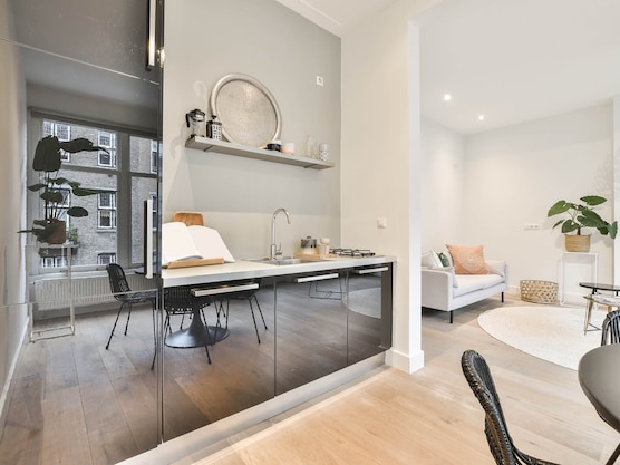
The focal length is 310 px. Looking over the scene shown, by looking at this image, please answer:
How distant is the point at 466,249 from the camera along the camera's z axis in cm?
510

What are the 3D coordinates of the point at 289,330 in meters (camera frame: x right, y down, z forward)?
(-0.13, 0.62, 1.92)

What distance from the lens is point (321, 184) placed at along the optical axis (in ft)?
10.0

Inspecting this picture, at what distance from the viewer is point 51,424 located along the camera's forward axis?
1170 millimetres

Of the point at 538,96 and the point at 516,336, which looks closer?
the point at 516,336

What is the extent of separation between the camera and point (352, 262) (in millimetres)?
2285

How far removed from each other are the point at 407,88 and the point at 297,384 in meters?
2.40

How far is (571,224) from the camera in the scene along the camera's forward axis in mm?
4938

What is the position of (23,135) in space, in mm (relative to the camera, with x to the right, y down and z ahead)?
(-1075, -364, 1126)

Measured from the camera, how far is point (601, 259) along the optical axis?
16.0ft

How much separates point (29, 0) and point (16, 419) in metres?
1.58

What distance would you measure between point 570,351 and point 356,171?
2.70m

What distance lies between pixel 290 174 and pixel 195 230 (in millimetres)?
1100

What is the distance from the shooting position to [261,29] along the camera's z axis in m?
2.63

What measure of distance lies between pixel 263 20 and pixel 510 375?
3.64 meters

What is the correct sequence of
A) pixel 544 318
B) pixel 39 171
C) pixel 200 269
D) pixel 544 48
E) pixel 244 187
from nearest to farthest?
pixel 39 171, pixel 200 269, pixel 244 187, pixel 544 48, pixel 544 318

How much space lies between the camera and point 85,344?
1.27 metres

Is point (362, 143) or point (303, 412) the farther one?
point (362, 143)

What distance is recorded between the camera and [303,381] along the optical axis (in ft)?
6.60

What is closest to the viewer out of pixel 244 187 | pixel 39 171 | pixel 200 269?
pixel 39 171

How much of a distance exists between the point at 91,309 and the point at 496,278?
516 cm

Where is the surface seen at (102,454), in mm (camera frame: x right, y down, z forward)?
(-883, 939, 1278)
